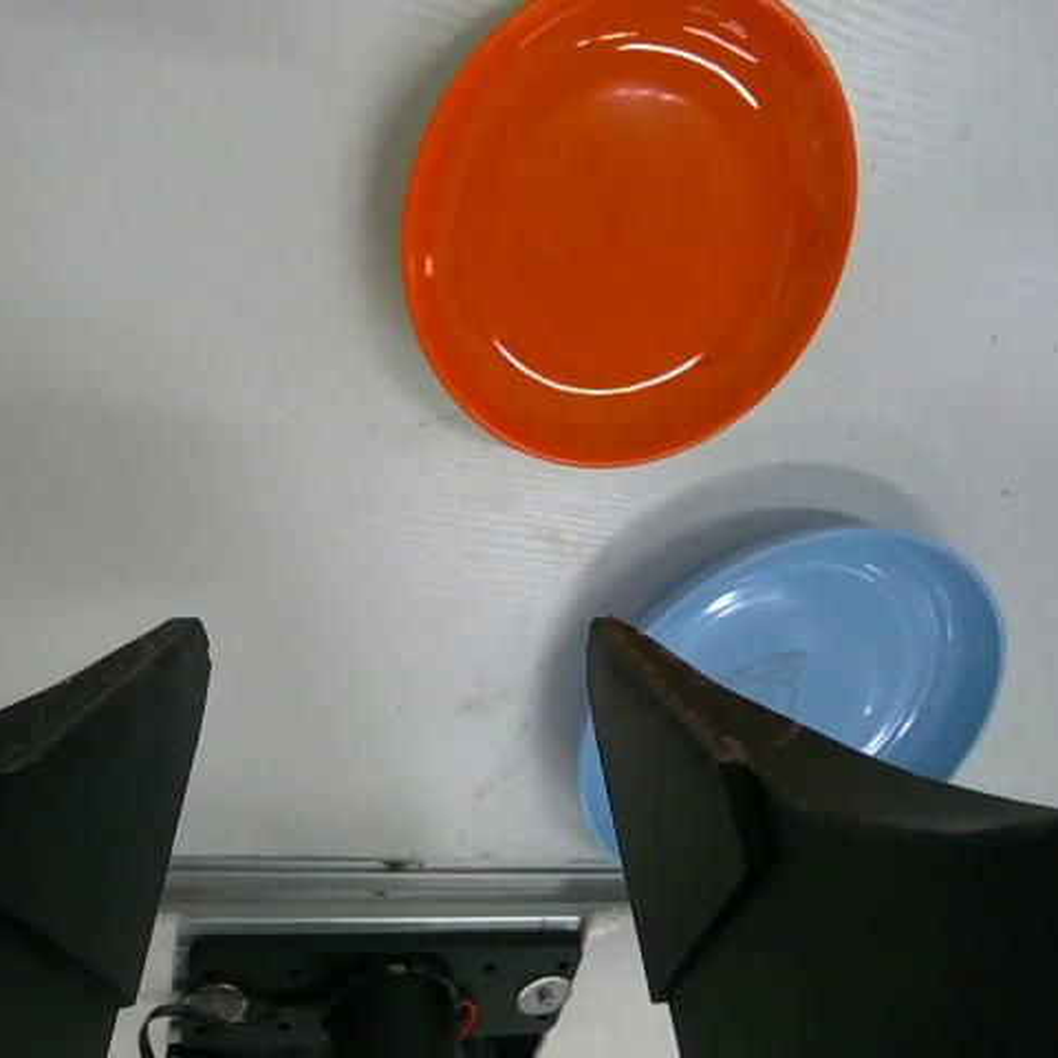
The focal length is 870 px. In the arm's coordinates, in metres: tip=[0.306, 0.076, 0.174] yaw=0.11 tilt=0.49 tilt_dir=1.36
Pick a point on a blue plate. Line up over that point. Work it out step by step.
Blue plate: at (856, 629)
Where the gripper would land: (327, 395)
Gap right in the picture ≈ 0.228 m
Gap up in the picture ≈ -0.117 m
Picture right, in the arm's axes = (cos(yaw), sin(yaw)) = (cos(0.11), sin(0.11)) = (0.994, 0.110)
Picture up, in the arm's axes = (-sin(yaw), cos(yaw)) = (-0.110, 0.994)
Move = gap right * picture right + gap up * picture up = 0.228 * (0.994, 0.110) + (-0.117) * (-0.110, 0.994) = (0.240, -0.091) m
Goal = tip + move = (0.306, 0.076) + (0.240, -0.091) = (0.546, -0.015) m
Distance to move = sqrt(0.240^2 + (-0.091)^2) = 0.257 m
Lined up already (within 0.02 m)? 0.257 >= 0.02, so no
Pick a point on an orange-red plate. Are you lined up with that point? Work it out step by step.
Orange-red plate: at (631, 203)
Where the gripper would land: (327, 395)
Gap right in the picture ≈ 0.101 m
Gap up in the picture ≈ 0.060 m
Picture right, in the arm's axes = (cos(yaw), sin(yaw)) = (cos(0.11), sin(0.11)) = (0.994, 0.110)
Picture up, in the arm's axes = (-sin(yaw), cos(yaw)) = (-0.110, 0.994)
Move = gap right * picture right + gap up * picture up = 0.101 * (0.994, 0.110) + 0.060 * (-0.110, 0.994) = (0.094, 0.071) m
Goal = tip + move = (0.306, 0.076) + (0.094, 0.071) = (0.400, 0.147) m
Distance to move = sqrt(0.094^2 + 0.071^2) = 0.118 m
Lined up (within 0.02 m)? 0.118 >= 0.02, so no
